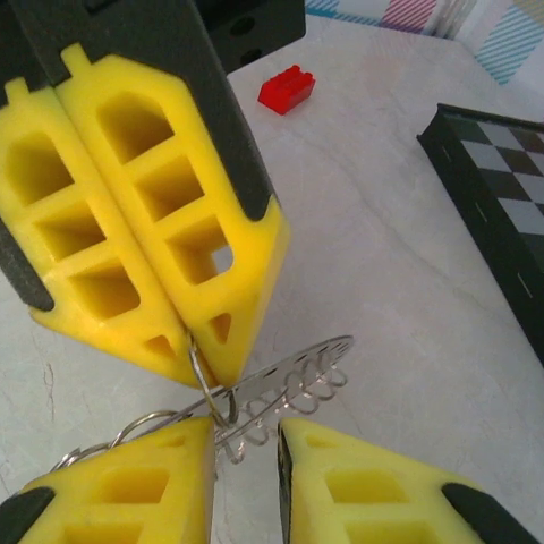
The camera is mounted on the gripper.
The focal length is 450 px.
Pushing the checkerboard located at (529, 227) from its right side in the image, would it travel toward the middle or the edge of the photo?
The middle.
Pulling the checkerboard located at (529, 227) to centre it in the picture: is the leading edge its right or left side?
Left.
